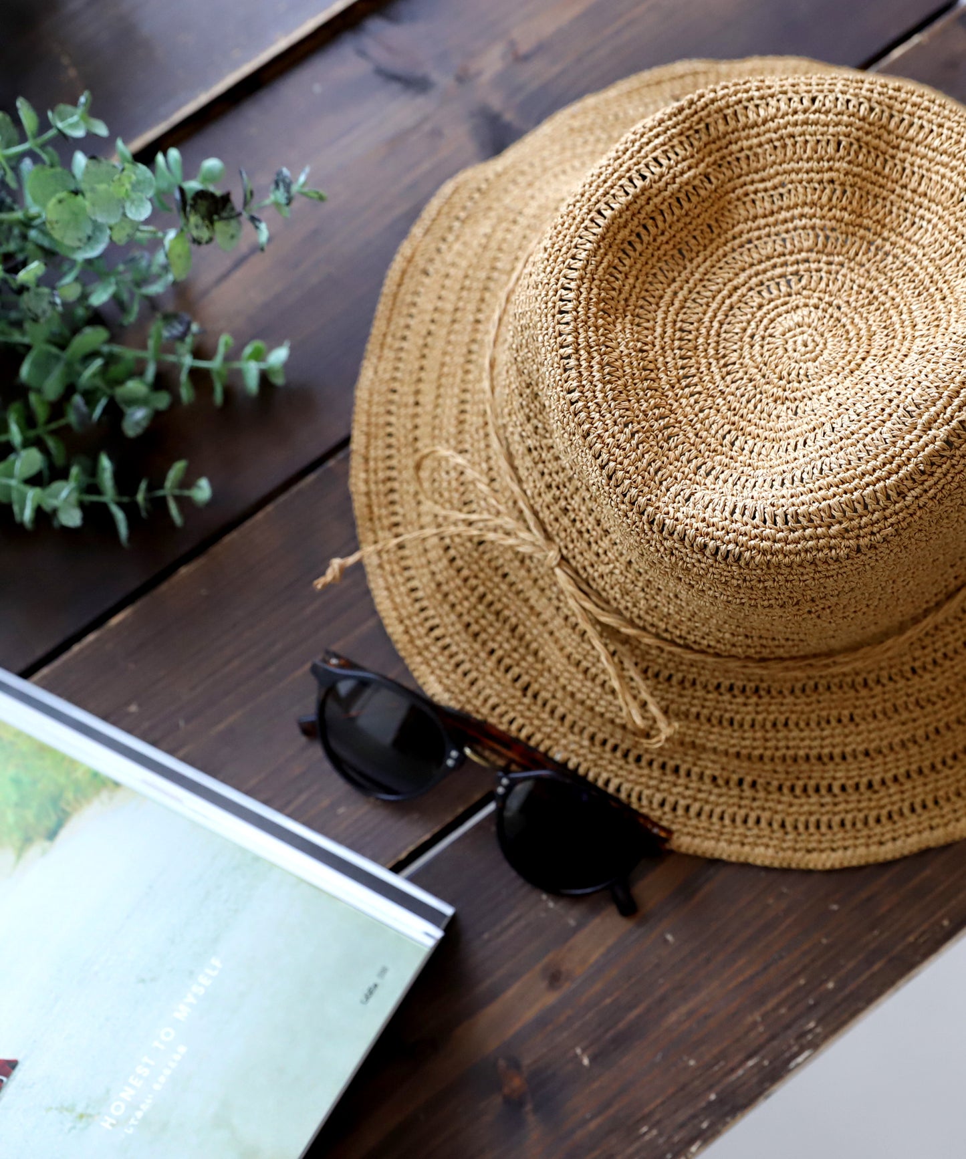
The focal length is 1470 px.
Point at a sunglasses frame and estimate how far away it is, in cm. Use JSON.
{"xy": [486, 752], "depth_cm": 53.2}
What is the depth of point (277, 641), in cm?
54.8
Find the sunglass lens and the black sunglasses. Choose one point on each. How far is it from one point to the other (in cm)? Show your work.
Sunglass lens: at (567, 836), depth: about 52.5 cm
Black sunglasses: at (525, 795), depth: about 52.6 cm
Gap in the image plane: about 2.1 cm
Depth gap = 52.6 - 52.5 = 0.1 cm
Straight-line distance = sqrt(gap in the image plane^2 + depth gap^2) = sqrt(2.1^2 + 0.1^2) = 2.1 cm
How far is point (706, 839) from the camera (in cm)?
51.9
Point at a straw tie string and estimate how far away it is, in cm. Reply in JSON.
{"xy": [551, 559], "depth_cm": 48.5}
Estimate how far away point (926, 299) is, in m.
0.439
